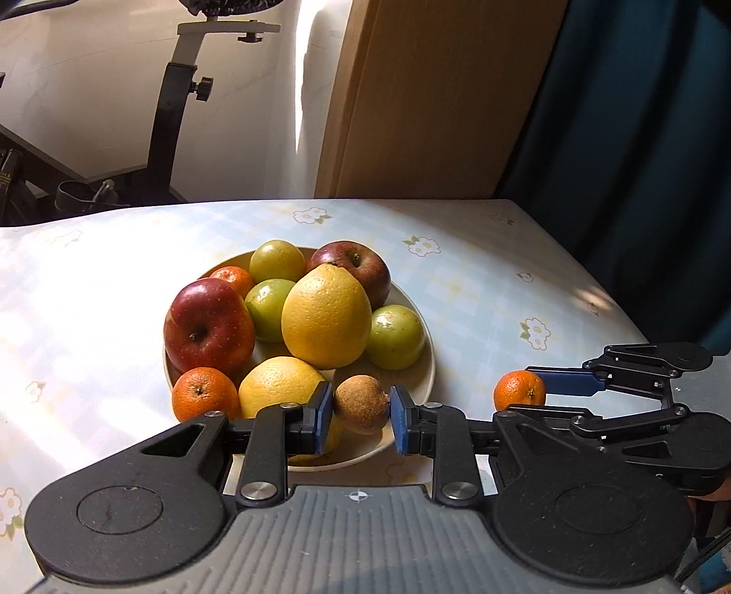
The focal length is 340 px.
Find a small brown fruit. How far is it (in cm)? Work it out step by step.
Pixel: (362, 403)
Endpoints: (361, 374), (361, 434)
Size in pixels = 434 - 374 = 60 px
True size ≈ 2.7 cm
Depth = focal length · true size / size in pixels = 340 · 2.7 / 60 = 15.3 cm
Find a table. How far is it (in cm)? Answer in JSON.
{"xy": [480, 293], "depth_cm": 35.0}
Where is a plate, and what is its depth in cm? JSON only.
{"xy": [423, 361], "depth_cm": 24.7}
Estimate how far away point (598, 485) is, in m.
0.05
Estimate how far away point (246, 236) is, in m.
0.34
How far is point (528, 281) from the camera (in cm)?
38.9
